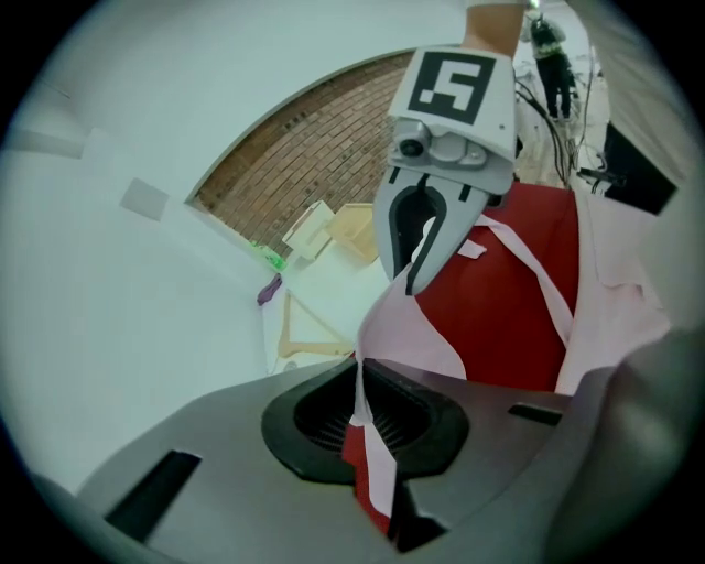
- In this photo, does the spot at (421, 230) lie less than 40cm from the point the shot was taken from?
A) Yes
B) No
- A
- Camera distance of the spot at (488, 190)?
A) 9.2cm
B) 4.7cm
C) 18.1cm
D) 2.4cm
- A
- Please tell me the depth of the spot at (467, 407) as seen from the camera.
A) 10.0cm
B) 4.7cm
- B
